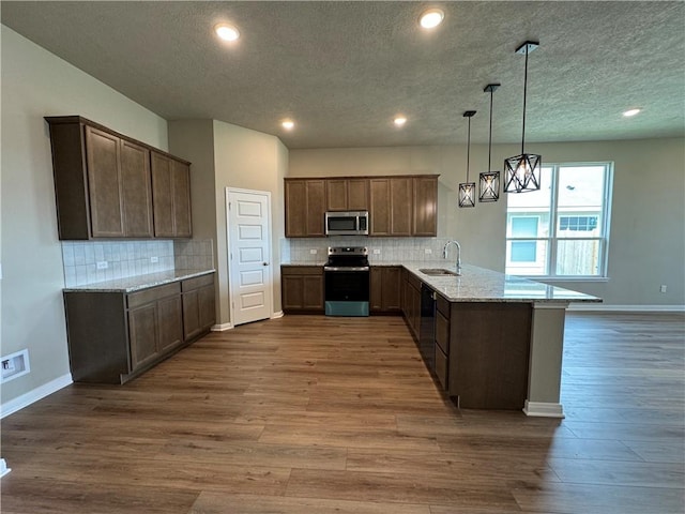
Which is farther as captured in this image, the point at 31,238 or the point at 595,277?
the point at 595,277

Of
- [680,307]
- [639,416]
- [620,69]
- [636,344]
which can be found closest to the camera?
[639,416]

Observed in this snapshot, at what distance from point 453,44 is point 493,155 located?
3266 millimetres

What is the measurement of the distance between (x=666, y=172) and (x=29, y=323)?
873 centimetres

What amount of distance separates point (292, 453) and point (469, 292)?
5.76 feet

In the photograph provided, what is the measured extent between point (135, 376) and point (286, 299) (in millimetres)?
2376

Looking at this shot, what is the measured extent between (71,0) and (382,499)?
11.9 ft

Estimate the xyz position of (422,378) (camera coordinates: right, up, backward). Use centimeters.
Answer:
(77, -117, -267)

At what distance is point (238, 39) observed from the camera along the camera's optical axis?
87.6 inches

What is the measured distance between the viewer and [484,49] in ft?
7.68

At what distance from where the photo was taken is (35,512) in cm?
139

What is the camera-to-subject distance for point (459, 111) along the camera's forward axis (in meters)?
3.60

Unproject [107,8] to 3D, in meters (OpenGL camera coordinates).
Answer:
(-1.63, 1.72, -1.92)

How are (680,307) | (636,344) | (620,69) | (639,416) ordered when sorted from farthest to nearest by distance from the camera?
(680,307) → (636,344) → (620,69) → (639,416)

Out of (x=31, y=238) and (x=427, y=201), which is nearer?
(x=31, y=238)

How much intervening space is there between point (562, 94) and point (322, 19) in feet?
9.46

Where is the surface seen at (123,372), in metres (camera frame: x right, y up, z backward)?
(-2.03, -1.07, -2.57)

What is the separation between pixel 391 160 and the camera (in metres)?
5.12

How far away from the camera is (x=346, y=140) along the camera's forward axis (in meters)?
4.77

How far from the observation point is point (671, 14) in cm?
199

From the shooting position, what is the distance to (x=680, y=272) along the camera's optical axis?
4781mm

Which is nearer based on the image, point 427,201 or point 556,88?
point 556,88

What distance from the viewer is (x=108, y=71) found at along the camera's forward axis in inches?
106
